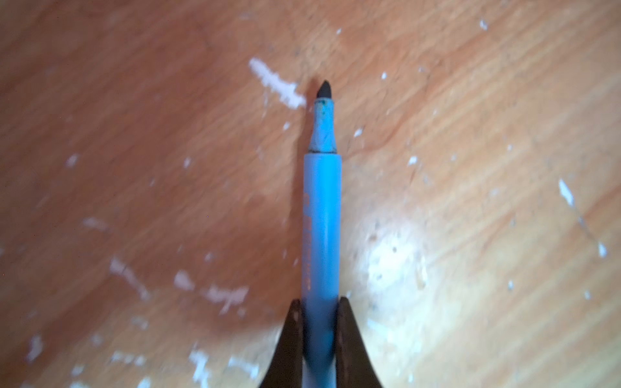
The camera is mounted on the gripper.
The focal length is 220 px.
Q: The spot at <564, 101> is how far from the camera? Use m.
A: 0.098 m.
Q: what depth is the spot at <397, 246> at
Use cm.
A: 10.0 cm.
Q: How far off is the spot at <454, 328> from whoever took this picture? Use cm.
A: 10.5 cm.
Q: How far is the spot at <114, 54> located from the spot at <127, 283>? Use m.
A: 0.091 m.
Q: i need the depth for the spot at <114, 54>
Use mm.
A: 89 mm.
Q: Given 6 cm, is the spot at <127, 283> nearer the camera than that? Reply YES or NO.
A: NO.
